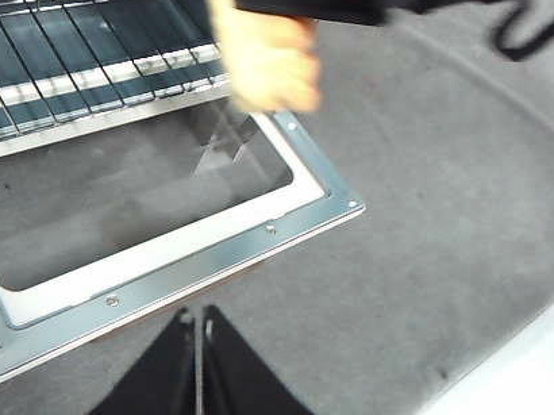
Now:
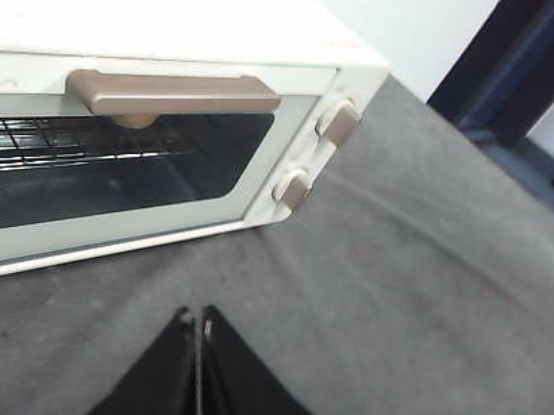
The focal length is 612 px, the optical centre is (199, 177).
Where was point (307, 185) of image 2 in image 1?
hidden
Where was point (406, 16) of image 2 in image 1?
out of view
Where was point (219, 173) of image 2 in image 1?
hidden
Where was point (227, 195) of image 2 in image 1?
hidden
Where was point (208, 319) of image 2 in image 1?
on the gripper
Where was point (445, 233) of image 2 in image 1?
[473, 57]
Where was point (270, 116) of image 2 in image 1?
out of view
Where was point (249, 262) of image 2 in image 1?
hidden
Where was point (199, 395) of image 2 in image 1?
on the gripper
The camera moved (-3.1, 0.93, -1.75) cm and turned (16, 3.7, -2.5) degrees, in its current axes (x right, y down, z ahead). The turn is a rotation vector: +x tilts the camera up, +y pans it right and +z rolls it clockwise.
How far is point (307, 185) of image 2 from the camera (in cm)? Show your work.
Match in image 1: hidden, so can't triangulate
Depth ≈ 51.3 cm
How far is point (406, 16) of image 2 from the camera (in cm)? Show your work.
Match in image 1: out of view, so can't triangulate
Depth ≈ 134.8 cm
